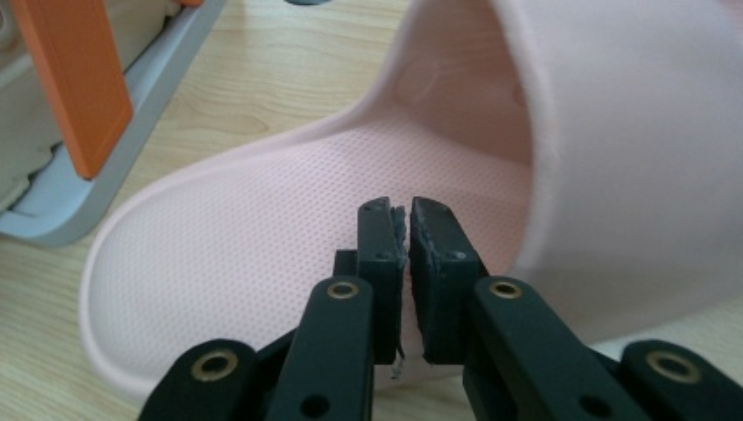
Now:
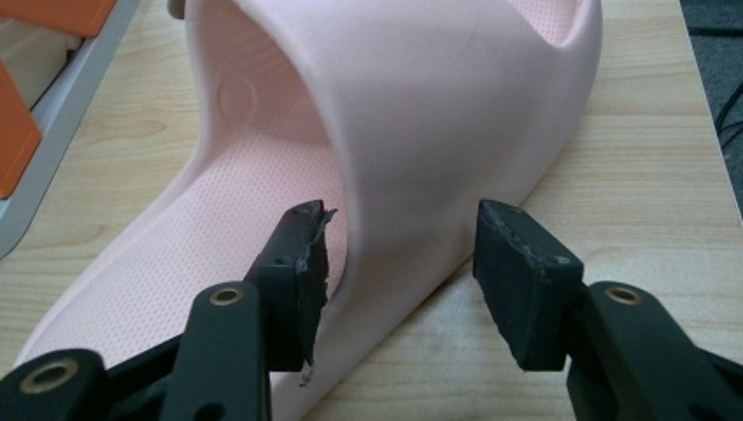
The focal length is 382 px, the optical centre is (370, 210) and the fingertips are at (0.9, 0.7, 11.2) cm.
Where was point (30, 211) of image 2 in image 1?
[109, 196]
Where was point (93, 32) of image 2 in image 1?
[196, 1]
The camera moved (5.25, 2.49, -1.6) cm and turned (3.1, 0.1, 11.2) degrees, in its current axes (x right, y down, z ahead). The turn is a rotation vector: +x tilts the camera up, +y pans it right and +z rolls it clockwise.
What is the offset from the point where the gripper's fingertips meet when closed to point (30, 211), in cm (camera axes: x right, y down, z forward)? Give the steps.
In image 1: (109, 196)
Lens distortion: small
Without the rotation = (109, 196) rotated by (-3.1, -0.1, -11.2) degrees = (111, 268)
Parallax in x = 111 − 30 = 81 px
Pixels from centre = 111 − 370 = -259 px
Depth = (focal length × move right − pixels from centre × move ahead) / parallax = (382 × 5.25 − (-259) × (-1.6)) / 81 = (2005.5 − 414.4) / 81 = 1591.1 / 81 = 19.6 cm
Right of the camera ≈ -17.6 cm
Down from the camera ≈ 0.1 cm
Offset = (right, down, depth) − fingertips = (-17.6, 0.1, 19.6) − (0.9, 0.7, 11.2) = (-18.5, -0.6, 8.4) cm
Between the fingers? no
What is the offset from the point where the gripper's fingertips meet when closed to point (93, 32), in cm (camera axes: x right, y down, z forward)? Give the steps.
In image 1: (196, 1)
Lens distortion: small
Without the rotation = (196, 1) rotated by (-3.1, -0.1, -11.2) degrees = (165, 63)
Parallax in x = 165 − 93 = 72 px
Pixels from centre = 165 − 370 = -205 px
Depth = (focal length × move right − pixels from centre × move ahead) / parallax = (382 × 5.25 − (-205) × (-1.6)) / 72 = (2005.5 − 328) / 72 = 1677.5 / 72 = 23.3 cm
Right of the camera ≈ -17.1 cm
Down from the camera ≈ -10.9 cm
Offset = (right, down, depth) − fingertips = (-17.1, -10.9, 23.3) − (0.9, 0.7, 11.2) = (-18.0, -11.6, 12.1) cm
Between the fingers? no
